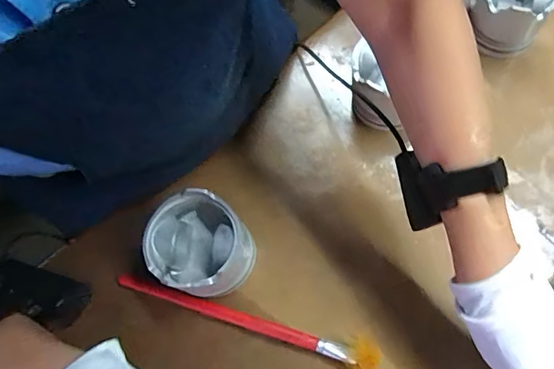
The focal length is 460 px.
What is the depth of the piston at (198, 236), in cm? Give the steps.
Opposite edges: (141, 247), (256, 247)
Actual size: about 11.6 cm
Size in the image = 256 - 141 = 115 px
Distance = focal length * actual size / size in the image = 460 * 11.6 / 115 = 46.4 cm
